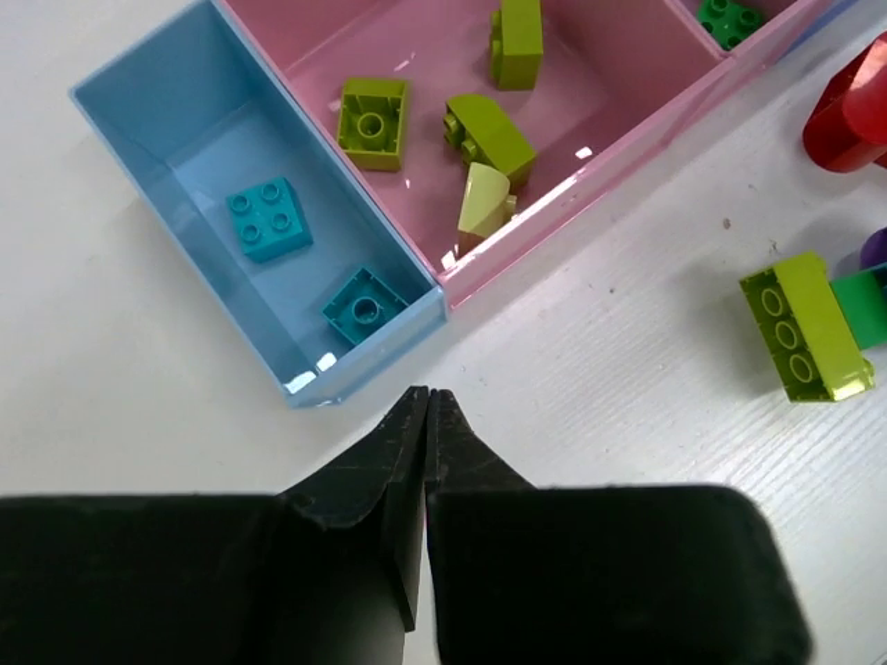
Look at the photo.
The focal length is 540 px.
To move the light blue bin near (201, 125) toward the middle of the image, do I slide it right or left?
A) left
B) right
-> B
For someone facing the lens head-on, which arm, right or left, could reach the green brick near (811, 345) without crossing their body?
A) right
B) left
-> B
